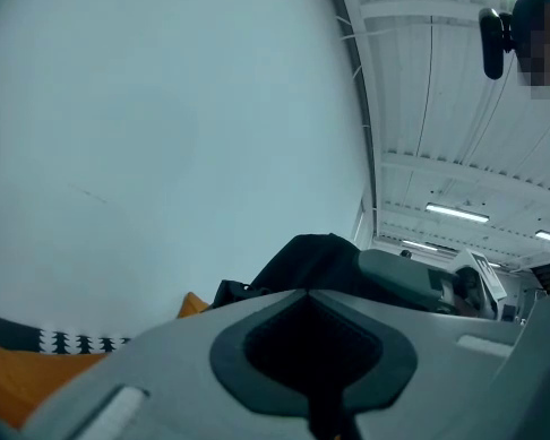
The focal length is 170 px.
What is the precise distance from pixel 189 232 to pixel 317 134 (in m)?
0.89

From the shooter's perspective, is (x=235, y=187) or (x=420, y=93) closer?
(x=235, y=187)

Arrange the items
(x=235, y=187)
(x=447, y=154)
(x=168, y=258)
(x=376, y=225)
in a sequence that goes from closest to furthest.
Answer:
(x=168, y=258)
(x=235, y=187)
(x=447, y=154)
(x=376, y=225)

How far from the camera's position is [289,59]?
594mm

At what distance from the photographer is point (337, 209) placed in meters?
1.60

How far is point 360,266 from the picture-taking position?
0.12m

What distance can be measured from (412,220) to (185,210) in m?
4.93

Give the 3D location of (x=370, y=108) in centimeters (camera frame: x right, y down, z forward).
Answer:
(94.5, -115.2, 134.9)

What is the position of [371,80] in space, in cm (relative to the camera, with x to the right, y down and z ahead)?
(81.7, -124.5, 107.3)

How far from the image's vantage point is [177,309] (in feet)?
1.73

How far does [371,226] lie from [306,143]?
4.74 m

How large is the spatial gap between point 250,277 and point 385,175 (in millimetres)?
2932

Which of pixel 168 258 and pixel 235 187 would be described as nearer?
pixel 168 258

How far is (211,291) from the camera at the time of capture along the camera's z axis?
63.2cm

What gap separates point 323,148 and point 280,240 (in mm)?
679

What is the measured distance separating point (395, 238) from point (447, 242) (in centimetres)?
168.2

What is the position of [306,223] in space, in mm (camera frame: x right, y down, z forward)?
(207, 24, 1130)

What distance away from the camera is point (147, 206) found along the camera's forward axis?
0.41 metres

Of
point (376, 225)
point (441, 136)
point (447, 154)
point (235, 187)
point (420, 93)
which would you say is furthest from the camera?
point (376, 225)

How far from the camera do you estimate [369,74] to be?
1.02 meters

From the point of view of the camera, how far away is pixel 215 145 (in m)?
0.51

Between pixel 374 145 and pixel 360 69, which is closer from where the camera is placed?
pixel 360 69

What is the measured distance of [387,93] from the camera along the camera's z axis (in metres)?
1.24
